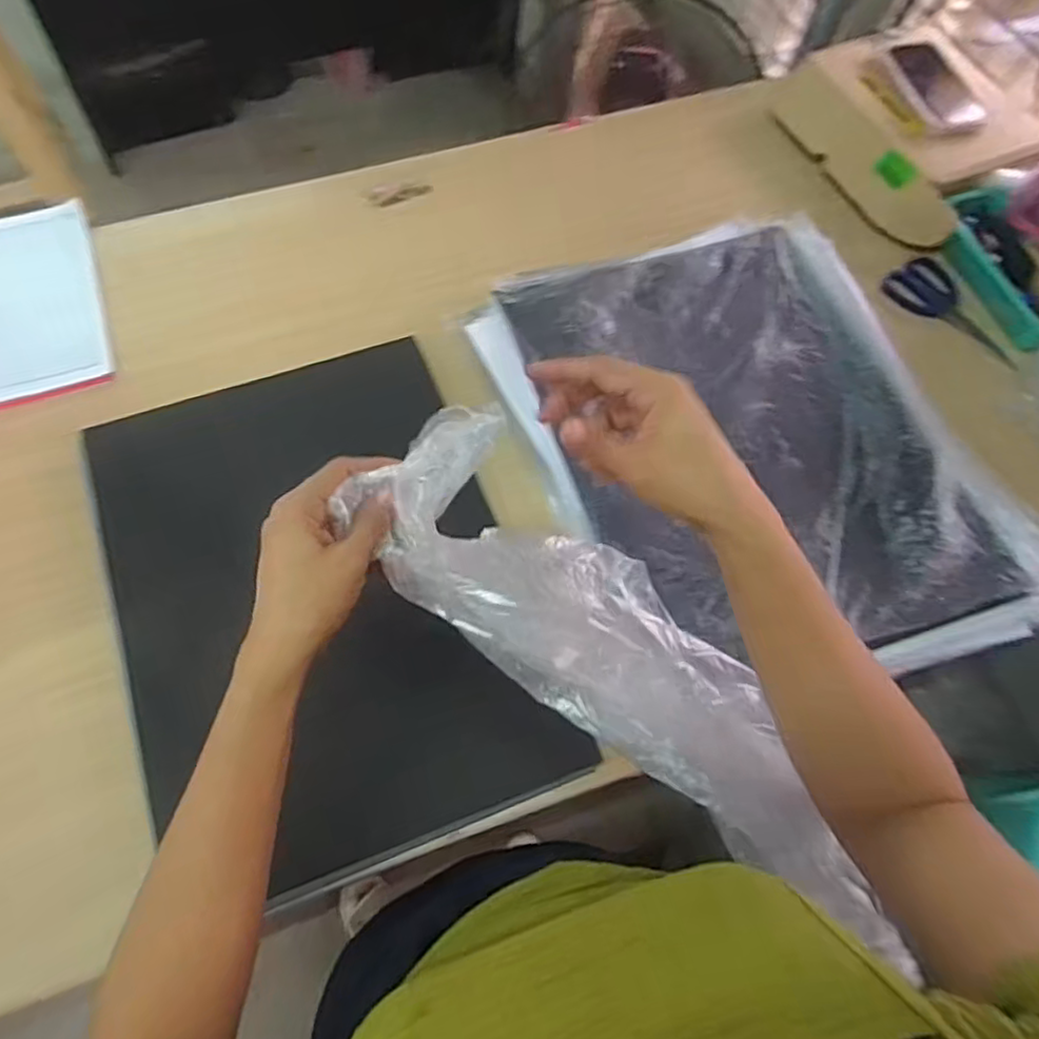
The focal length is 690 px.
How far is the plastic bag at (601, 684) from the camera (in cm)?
41.5
